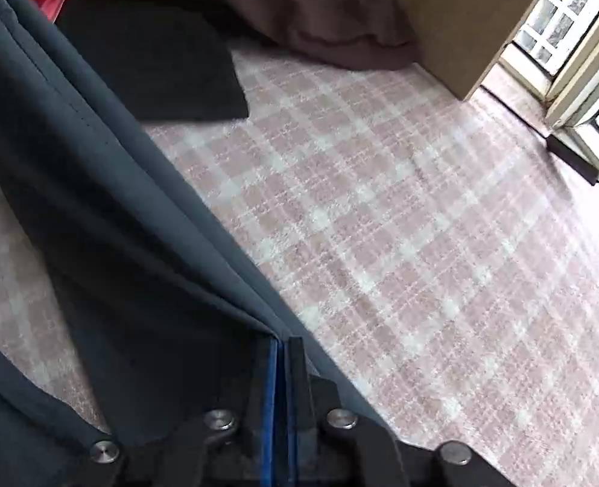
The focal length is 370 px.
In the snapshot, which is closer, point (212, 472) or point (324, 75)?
point (212, 472)

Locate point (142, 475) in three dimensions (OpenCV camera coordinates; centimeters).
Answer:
(-3.2, 4.9, 6.1)

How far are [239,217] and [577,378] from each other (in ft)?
0.877

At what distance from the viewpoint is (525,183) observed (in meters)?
0.271

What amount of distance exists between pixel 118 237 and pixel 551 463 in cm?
28.8

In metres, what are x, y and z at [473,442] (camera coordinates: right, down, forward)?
(0.103, 0.115, 0.175)

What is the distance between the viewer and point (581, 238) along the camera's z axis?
0.258 meters

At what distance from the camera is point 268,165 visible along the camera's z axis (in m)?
0.235

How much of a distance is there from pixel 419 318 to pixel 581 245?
189 mm

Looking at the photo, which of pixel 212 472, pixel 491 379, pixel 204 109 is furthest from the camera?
pixel 204 109

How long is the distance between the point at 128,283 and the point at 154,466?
10.7 centimetres

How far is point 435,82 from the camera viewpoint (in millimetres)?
308

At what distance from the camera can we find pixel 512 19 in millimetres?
228

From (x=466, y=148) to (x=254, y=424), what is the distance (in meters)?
0.274

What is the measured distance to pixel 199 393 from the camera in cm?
16.2

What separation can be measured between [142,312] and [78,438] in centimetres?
7.6

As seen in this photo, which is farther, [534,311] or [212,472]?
[534,311]

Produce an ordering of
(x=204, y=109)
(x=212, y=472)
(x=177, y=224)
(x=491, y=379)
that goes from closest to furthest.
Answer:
(x=212, y=472) < (x=177, y=224) < (x=491, y=379) < (x=204, y=109)

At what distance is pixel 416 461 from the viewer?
6.9cm

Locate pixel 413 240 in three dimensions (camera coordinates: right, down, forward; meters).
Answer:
(0.072, -0.002, 0.227)

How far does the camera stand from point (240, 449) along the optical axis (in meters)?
0.071

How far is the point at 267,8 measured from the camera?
24.5cm

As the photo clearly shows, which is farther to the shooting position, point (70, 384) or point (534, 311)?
point (534, 311)
